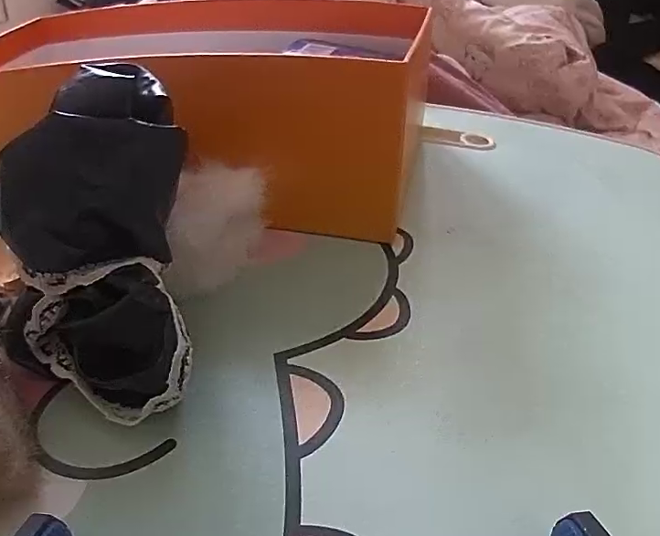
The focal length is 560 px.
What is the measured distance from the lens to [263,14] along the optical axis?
27.7 cm

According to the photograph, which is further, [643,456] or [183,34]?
[183,34]

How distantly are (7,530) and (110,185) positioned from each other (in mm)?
86

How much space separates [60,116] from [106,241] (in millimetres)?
33

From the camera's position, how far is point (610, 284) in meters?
0.19

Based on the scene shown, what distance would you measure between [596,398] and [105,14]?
1.042 ft

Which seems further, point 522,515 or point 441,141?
point 441,141

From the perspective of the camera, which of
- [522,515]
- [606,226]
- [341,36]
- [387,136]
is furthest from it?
[341,36]

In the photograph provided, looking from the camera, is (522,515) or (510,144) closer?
(522,515)

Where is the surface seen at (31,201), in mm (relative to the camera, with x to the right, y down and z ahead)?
(-68, -18, 117)

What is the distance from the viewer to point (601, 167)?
275mm

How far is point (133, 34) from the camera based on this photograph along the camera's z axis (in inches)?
11.68

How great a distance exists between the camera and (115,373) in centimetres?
12.4

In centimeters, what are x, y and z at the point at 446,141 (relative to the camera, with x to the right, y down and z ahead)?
(6.0, -6.7, 28.5)

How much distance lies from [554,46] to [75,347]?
2.233 ft

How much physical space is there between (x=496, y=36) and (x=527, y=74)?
0.06 meters

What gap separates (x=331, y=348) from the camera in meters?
0.16

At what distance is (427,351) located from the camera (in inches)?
6.25

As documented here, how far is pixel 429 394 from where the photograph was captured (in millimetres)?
145

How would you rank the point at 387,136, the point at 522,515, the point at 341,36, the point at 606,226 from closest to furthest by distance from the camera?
the point at 522,515 < the point at 387,136 < the point at 606,226 < the point at 341,36

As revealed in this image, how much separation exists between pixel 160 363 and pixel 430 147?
0.20 m

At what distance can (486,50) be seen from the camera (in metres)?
0.65

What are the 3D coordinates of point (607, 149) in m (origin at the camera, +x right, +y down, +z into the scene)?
(0.160, -0.074, 0.297)
